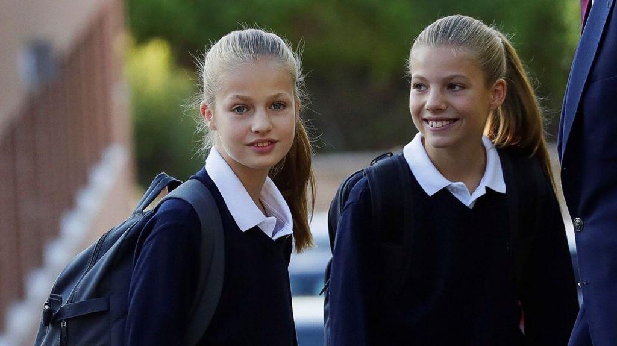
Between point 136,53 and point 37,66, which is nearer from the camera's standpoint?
point 37,66

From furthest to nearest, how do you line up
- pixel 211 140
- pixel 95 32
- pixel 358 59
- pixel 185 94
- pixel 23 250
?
1. pixel 358 59
2. pixel 185 94
3. pixel 95 32
4. pixel 23 250
5. pixel 211 140

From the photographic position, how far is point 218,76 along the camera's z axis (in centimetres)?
590

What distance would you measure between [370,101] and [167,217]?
50.3 metres

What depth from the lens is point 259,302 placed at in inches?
221

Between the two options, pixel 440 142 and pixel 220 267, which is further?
pixel 440 142

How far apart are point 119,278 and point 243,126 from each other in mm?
656

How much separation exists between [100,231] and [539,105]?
21.0m

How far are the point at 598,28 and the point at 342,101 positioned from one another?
50.0 metres

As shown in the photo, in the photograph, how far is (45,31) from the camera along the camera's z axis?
23.0 m

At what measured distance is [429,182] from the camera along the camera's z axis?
637 centimetres

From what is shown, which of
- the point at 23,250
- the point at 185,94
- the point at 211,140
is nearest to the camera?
the point at 211,140

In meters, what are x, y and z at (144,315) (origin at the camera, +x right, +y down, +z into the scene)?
(-0.42, 0.36, 5.16)

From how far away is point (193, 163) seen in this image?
39937mm

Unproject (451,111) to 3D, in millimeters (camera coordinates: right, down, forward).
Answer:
(455, -196, 6418)

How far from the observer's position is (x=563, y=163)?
5375 mm

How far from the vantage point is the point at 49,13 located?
2325 centimetres

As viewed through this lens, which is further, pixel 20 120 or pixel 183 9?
pixel 183 9

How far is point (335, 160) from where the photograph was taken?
4409 cm

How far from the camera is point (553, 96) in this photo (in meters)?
53.7

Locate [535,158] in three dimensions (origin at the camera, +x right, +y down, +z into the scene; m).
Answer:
(0.76, -0.05, 6.75)

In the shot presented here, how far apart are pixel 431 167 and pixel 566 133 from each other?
114 cm

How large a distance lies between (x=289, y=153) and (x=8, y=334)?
11.5 meters
